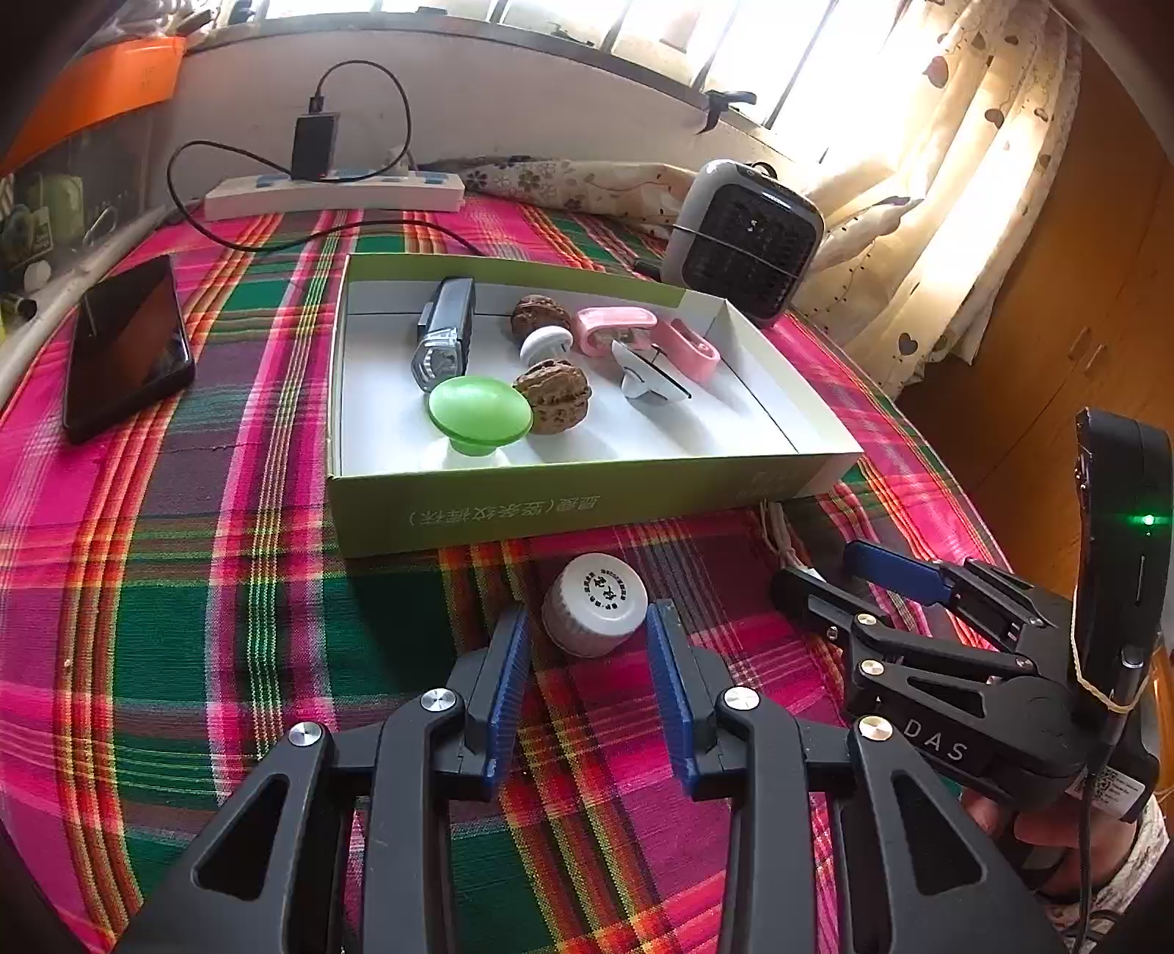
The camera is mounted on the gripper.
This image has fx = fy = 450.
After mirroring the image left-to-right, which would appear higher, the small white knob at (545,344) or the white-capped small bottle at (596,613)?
the small white knob
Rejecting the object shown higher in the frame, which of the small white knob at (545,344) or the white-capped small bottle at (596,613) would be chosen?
the white-capped small bottle
